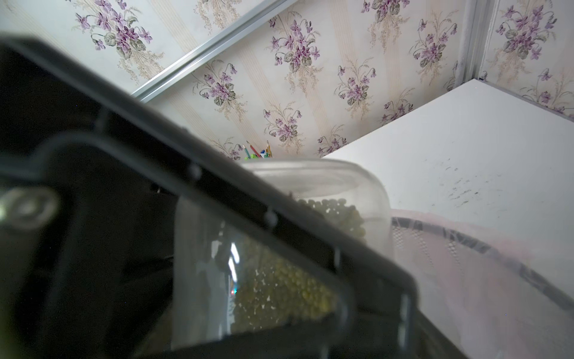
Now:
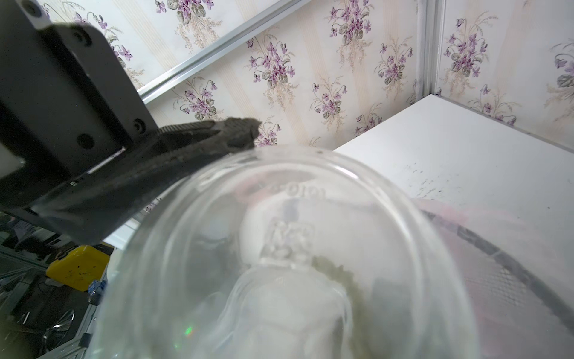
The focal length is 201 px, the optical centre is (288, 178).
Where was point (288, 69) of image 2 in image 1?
[312, 51]
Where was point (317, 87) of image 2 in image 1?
[342, 70]
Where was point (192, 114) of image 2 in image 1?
[212, 99]
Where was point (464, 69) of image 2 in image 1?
[520, 49]
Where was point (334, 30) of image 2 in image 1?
[366, 4]
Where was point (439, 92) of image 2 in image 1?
[483, 77]
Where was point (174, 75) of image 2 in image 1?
[193, 59]
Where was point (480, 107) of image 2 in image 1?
[536, 96]
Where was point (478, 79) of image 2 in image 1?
[538, 62]
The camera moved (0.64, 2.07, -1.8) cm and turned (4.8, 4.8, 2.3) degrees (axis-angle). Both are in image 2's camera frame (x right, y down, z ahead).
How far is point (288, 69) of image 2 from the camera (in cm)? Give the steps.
Same point in image 1: (312, 51)
Lens distortion: small, but non-square pixels can throw off triangulation
Depth by eye: about 54.7 cm
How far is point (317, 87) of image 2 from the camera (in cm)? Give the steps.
Same point in image 1: (342, 70)
Lens distortion: small, but non-square pixels can throw off triangulation
Depth by eye: about 59.8 cm
